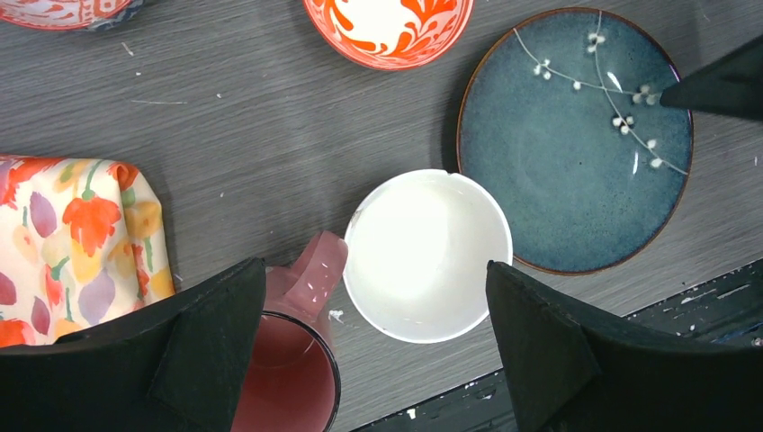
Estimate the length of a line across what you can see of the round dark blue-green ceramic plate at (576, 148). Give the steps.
Physical size ≈ 21.7 cm
Opposite edges: (512, 30), (646, 243)
Size in pixels = √((646 − 512)² + (243 − 30)²) = 252 px
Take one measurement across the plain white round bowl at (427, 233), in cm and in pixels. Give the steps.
Physical size ≈ 11.5 cm
Opposite edges: (389, 334), (461, 174)
Size in pixels = √((461 − 389)² + (334 − 174)²) = 175 px
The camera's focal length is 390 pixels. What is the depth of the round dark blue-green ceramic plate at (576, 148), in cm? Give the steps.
Distance = focal length × physical size / size in pixels = 390 × 21.7 / 252 = 33.6 cm
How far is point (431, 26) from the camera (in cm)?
27.8
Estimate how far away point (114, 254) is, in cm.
24.1
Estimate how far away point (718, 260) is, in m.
0.372
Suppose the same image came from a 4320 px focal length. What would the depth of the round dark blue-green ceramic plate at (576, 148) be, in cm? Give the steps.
Distance = focal length × physical size / size in pixels = 4320 × 21.7 / 252 = 372.0 cm
